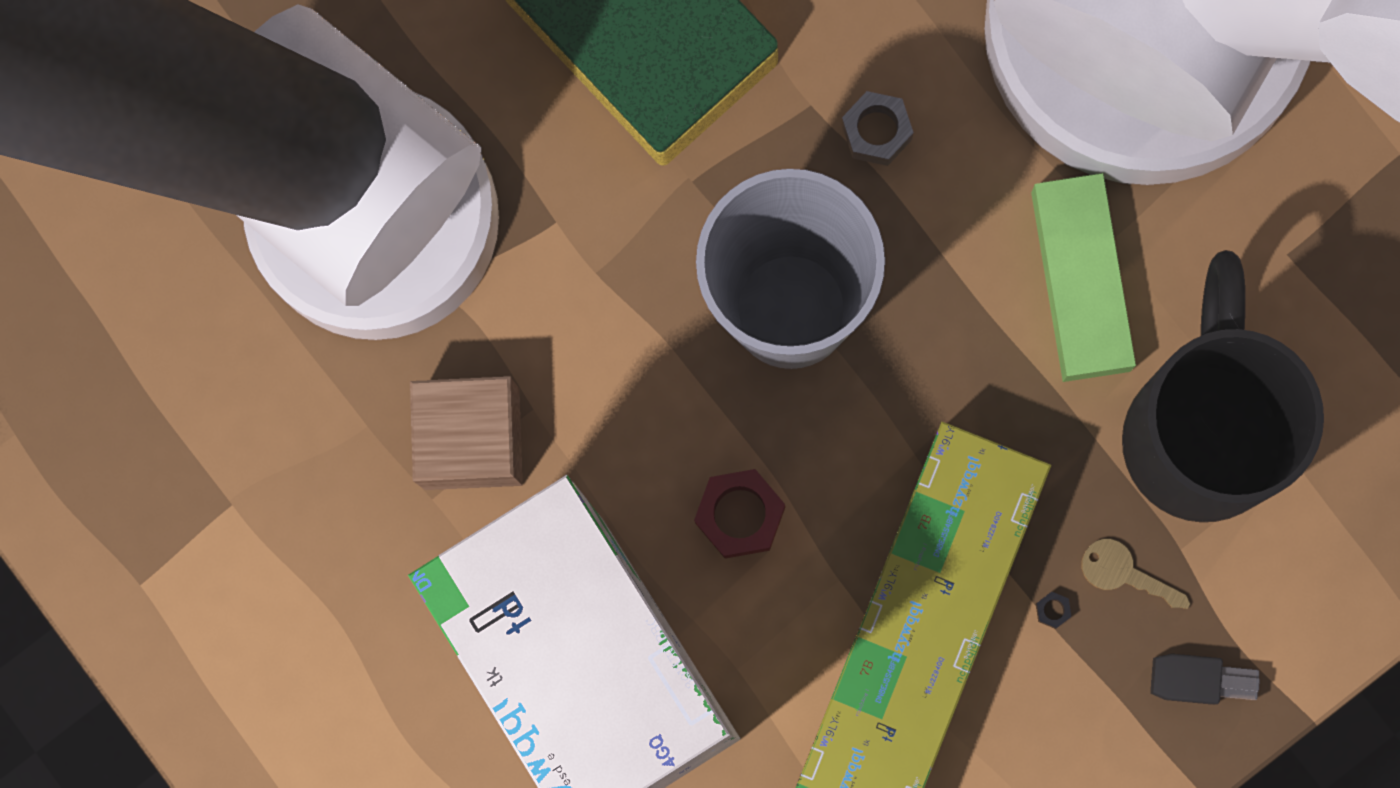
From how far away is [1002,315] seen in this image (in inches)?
45.51

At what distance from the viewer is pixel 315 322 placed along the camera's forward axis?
3.776 ft

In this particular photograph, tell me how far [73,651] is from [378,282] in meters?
0.221

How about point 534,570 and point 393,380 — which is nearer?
point 534,570

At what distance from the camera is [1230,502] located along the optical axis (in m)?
1.057

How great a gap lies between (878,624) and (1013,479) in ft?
0.255

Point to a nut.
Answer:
(1055, 598)

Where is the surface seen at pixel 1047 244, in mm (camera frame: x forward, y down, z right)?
(1141, -60, 140)

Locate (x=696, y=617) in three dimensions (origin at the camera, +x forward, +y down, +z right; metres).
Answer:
(1.144, 0.090, -0.001)

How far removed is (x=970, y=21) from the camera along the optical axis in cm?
117.2

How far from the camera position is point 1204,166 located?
1.137 meters

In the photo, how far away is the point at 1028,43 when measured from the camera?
3.514ft

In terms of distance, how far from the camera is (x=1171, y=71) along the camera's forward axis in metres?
1.005

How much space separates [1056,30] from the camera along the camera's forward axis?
1.035 metres

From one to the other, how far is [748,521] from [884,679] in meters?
0.092

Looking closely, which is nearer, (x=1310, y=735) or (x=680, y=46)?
(x=680, y=46)

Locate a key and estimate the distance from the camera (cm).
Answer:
[1123, 571], 113.8 cm

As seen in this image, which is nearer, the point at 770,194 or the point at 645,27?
the point at 770,194

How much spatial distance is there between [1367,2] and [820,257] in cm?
33.9
